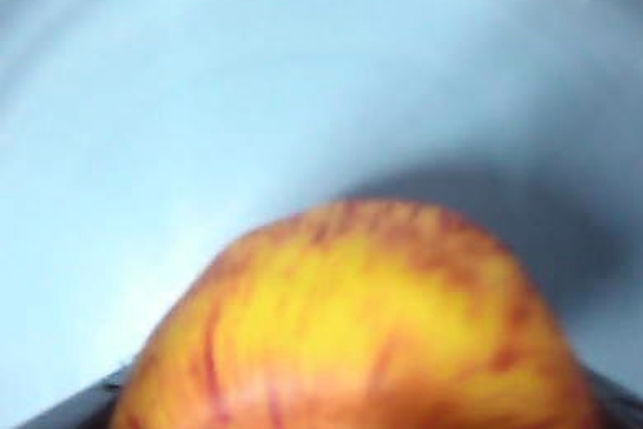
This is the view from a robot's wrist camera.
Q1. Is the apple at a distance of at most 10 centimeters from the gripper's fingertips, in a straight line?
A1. yes

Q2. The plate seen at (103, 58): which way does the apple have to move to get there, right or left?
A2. left

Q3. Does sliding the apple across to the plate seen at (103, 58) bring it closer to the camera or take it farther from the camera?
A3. farther

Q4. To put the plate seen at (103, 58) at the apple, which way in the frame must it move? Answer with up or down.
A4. down

